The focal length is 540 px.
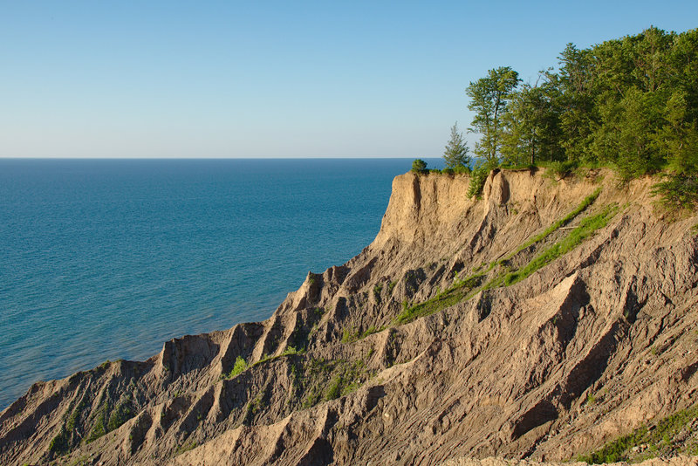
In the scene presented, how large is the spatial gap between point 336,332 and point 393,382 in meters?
9.80

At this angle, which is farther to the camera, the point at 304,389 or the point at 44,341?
the point at 44,341

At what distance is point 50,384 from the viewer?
117 feet

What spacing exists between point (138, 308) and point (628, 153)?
46.2 m

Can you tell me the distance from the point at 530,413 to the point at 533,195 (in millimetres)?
19541

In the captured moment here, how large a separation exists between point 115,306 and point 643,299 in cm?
4836

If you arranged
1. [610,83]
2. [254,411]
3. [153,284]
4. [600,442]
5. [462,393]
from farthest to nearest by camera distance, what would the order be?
[153,284]
[610,83]
[254,411]
[462,393]
[600,442]

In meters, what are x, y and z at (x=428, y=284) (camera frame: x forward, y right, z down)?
(38.31, 5.70, 3.65)

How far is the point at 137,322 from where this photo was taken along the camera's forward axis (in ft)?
169

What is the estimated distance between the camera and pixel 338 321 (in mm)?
37406

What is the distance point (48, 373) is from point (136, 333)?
27.5 ft

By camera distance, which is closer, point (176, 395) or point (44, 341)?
point (176, 395)

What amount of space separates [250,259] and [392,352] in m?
44.7

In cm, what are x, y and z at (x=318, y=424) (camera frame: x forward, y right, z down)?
(2664, -154, 951)

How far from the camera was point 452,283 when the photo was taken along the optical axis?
123ft

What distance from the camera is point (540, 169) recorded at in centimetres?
3931

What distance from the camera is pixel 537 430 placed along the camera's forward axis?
22422 mm

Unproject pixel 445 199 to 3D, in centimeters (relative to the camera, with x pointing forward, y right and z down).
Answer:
(4453, 800, -279)

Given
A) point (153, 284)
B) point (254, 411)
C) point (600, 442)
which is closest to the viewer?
point (600, 442)

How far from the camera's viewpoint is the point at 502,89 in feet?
154

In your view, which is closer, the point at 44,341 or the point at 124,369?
the point at 124,369

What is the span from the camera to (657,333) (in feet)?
78.1

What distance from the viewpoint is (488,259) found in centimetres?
3747
